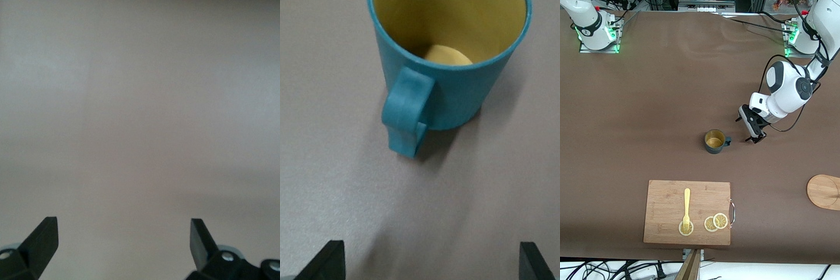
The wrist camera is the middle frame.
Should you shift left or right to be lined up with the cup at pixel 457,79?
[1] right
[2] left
1
